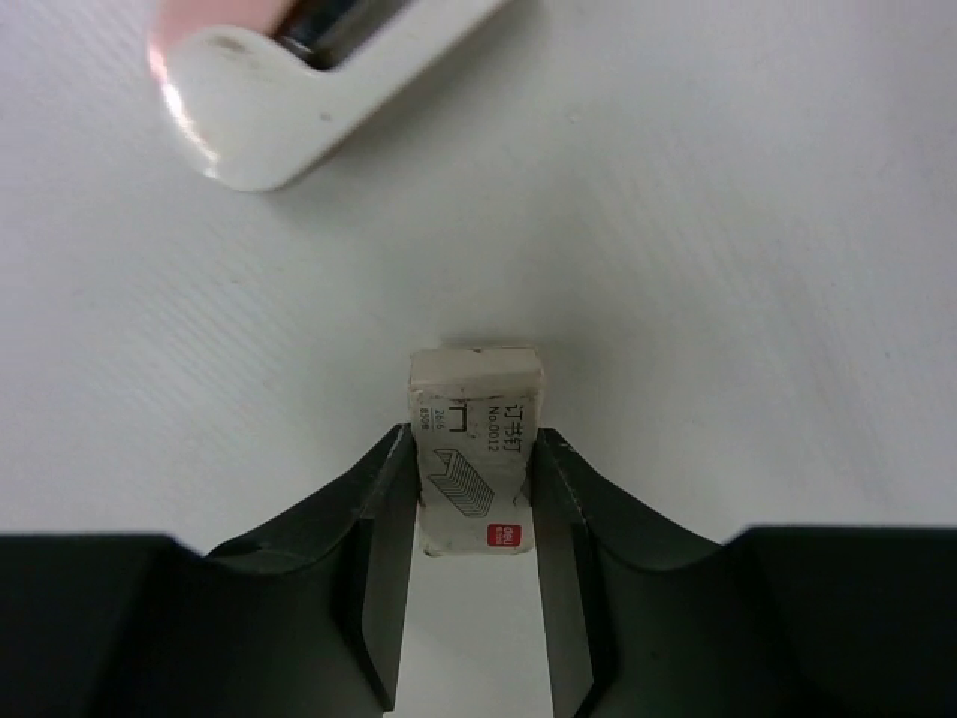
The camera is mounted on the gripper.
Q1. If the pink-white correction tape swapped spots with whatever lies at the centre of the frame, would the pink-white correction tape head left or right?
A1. right

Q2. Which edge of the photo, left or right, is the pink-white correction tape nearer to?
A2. left

